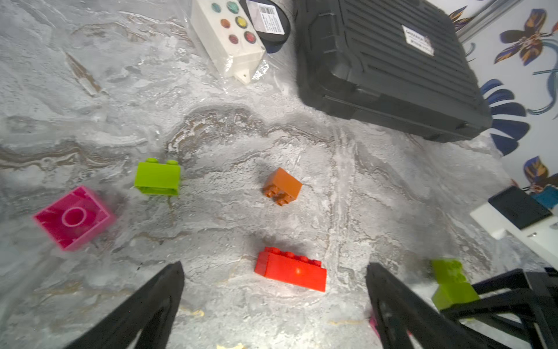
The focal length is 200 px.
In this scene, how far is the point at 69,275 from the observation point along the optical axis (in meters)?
0.148

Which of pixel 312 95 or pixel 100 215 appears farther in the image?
pixel 312 95

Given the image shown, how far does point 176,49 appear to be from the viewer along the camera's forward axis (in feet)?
0.788

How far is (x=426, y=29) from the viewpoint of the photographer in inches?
14.09

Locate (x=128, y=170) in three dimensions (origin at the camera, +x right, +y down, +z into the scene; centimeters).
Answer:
(-13.7, 0.5, 18.3)

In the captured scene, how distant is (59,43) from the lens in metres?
0.193

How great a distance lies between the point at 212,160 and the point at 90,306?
142 mm

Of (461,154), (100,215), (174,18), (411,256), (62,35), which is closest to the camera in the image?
(100,215)

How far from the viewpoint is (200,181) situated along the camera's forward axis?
203 millimetres

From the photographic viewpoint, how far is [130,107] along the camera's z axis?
0.199 meters

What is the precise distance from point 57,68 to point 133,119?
7.8cm

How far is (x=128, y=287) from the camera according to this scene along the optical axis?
15.8cm

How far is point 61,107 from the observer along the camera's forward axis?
0.178 metres

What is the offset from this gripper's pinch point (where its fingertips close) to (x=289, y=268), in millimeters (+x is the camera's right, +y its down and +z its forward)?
(13, 39, 84)

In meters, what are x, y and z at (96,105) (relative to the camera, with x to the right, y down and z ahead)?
(-0.173, -0.054, 0.189)

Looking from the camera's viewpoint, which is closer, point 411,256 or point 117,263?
point 117,263

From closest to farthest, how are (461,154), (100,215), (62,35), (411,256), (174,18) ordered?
1. (100,215)
2. (62,35)
3. (174,18)
4. (411,256)
5. (461,154)

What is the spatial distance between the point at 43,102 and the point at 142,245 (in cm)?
14.9

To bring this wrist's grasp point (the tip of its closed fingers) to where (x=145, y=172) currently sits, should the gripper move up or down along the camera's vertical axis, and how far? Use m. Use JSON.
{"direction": "up", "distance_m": 0.044}

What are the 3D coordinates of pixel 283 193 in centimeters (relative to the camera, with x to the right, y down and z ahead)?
(0.9, 2.8, 20.4)

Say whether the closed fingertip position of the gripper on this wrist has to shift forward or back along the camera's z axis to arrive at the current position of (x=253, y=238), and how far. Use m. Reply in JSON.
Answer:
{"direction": "forward", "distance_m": 0.111}

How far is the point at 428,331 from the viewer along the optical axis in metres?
0.061

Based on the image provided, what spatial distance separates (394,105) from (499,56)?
59.8cm

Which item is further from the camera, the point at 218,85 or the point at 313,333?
the point at 218,85

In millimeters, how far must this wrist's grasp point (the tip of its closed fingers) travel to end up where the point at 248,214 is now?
120

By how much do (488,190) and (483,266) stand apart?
172mm

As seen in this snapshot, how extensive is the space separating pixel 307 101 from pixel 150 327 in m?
0.270
